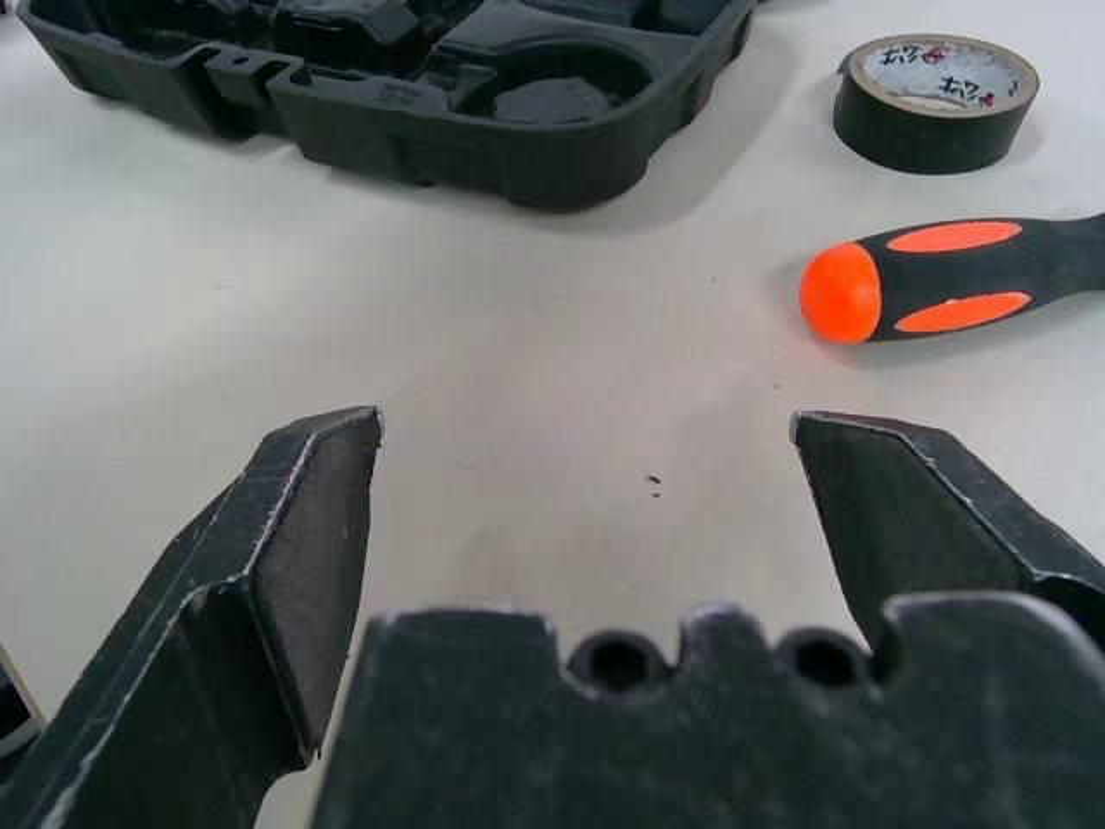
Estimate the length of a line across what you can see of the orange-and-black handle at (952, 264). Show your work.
True span ~ 2.3 cm
Opposite edges: (946, 223), (963, 327)
Apparent span = sqrt((963 - 946)**2 + (327 - 223)**2) = 105 px
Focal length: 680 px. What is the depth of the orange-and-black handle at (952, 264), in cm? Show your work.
Distance from the camera = focal length * true span / apparent span = 680 * 2.3 / 105 = 14.9 cm
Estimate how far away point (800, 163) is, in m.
0.20
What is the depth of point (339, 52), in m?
0.24
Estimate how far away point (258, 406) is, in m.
0.15
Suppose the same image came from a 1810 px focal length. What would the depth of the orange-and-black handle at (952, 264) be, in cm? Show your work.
Distance from the camera = focal length * true span / apparent span = 1810 * 2.3 / 105 = 39.6 cm
